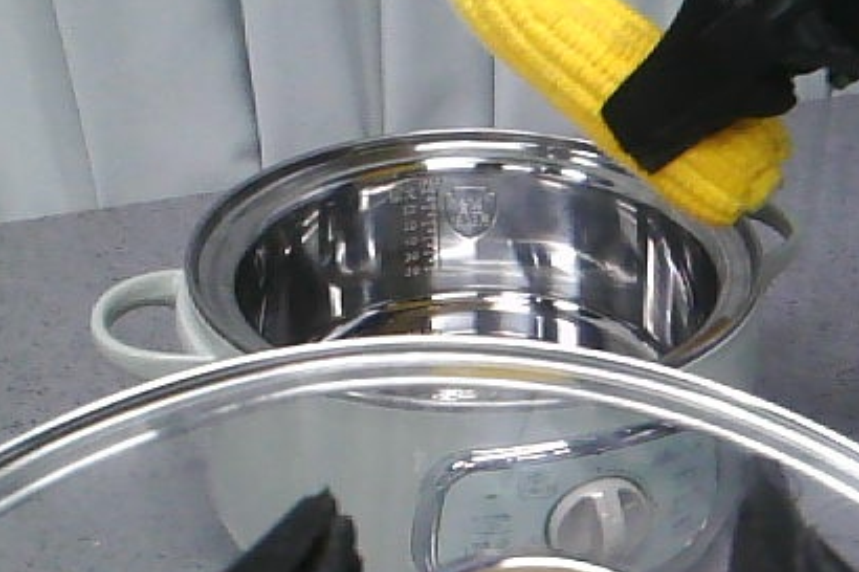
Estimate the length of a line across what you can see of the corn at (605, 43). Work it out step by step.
Real span ≈ 4.5 cm
Edge pixels: (557, 106), (632, 10)
Span in the image = √((632 − 557)² + (106 − 10)²) = 122 px
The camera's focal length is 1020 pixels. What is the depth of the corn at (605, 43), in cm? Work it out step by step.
Distance = focal length × real span ÷ span in the image = 1020 × 4.5 ÷ 122 = 37.6 cm
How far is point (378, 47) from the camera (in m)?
0.767
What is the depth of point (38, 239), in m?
0.688
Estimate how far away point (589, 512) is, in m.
0.326
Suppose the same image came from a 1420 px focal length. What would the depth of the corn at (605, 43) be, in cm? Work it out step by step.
Distance = focal length × real span ÷ span in the image = 1420 × 4.5 ÷ 122 = 52.4 cm
